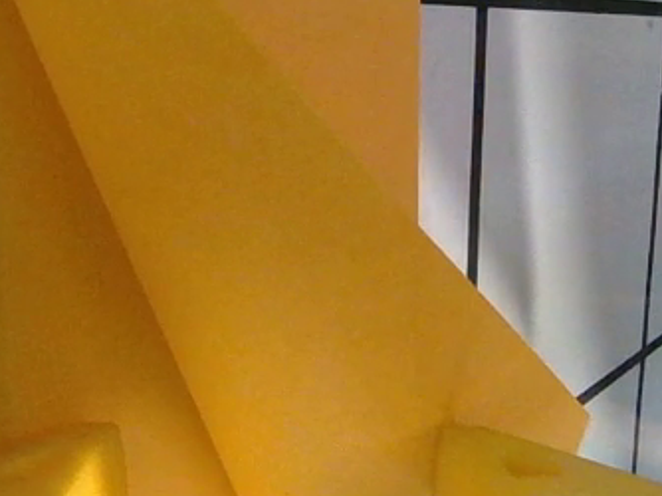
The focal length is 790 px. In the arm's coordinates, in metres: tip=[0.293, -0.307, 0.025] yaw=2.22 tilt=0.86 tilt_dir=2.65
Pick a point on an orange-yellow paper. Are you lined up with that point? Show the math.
Orange-yellow paper: at (328, 336)
Going straight down, the gripper lands at: (263, 457)
Error right in the image ≈ 0.004 m
Error up in the image ≈ 0.016 m
Image right, in the arm's axes = (cos(yaw), sin(yaw)) = (cos(2.22), sin(2.22)) = (-0.605, 0.797)
Image up, in the arm's axes = (-sin(yaw), cos(yaw)) = (-0.797, -0.605)
Move = error right * image right + error up * image up = 0.004 * (-0.605, 0.797) + 0.016 * (-0.797, -0.605) = (-0.015, -0.006) m
New position = tip + move = (0.293, -0.307) + (-0.015, -0.006) = (0.278, -0.313) m
Length of the move = sqrt((-0.015)^2 + (-0.006)^2) = 0.016 m
Lined up (within 0.02 m)? 0.016 < 0.02, so yes
